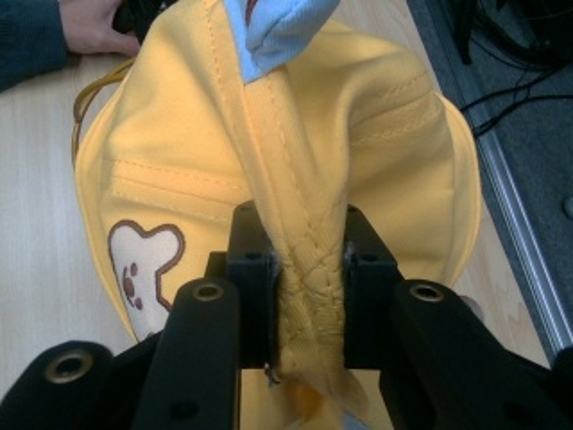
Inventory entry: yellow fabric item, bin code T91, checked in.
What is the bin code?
The bin code is T91.
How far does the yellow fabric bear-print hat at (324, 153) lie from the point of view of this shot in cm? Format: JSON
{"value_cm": 9.4}
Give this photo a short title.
Gripper holding a yellow fabric hat
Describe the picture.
A black gripper pinches a yellow fabric hat with a bear-like patch and a light blue part, on a pale table with a person's hand nearby.
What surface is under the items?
They are on a light wood-grain table.
